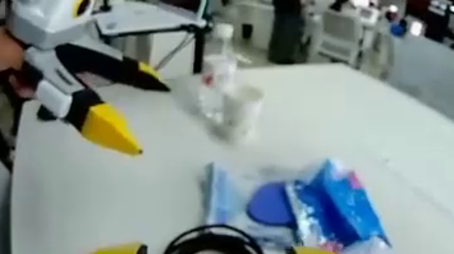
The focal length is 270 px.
The overall length of the cup at (238, 105) works out to 9.9 cm.
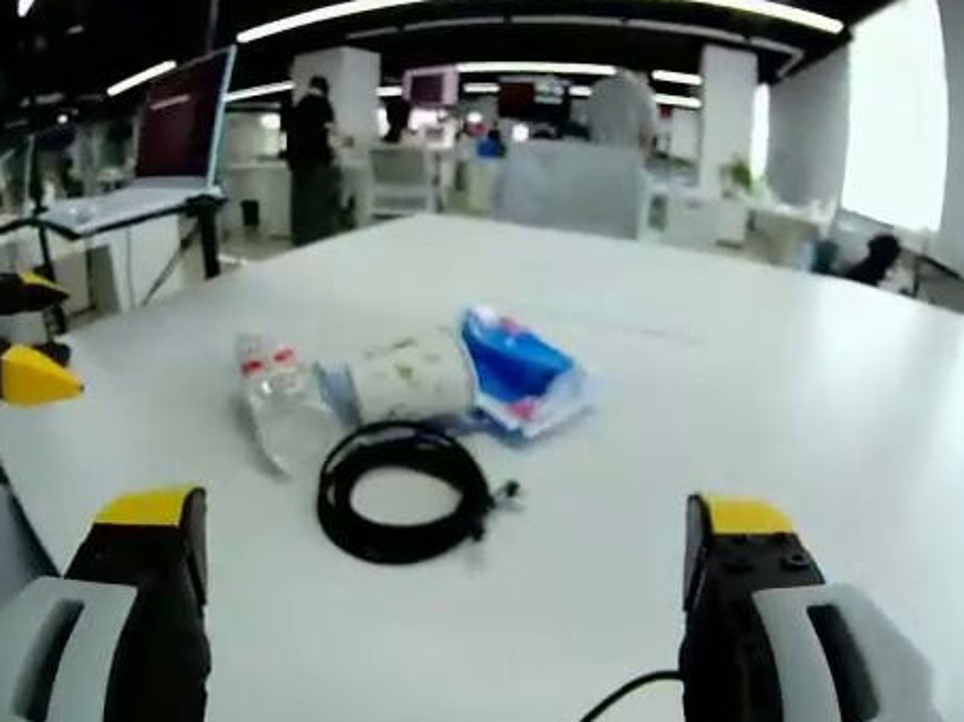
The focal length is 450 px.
The overall length of the white paper cup at (421, 376) works out to 8.4 cm.
